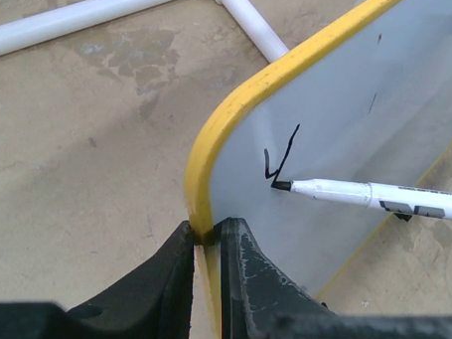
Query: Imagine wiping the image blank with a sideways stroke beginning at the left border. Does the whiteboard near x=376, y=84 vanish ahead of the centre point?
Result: no
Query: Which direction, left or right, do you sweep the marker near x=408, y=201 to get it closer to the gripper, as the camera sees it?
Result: left
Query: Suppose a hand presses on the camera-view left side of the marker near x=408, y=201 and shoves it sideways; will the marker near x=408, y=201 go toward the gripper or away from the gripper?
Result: away from the gripper
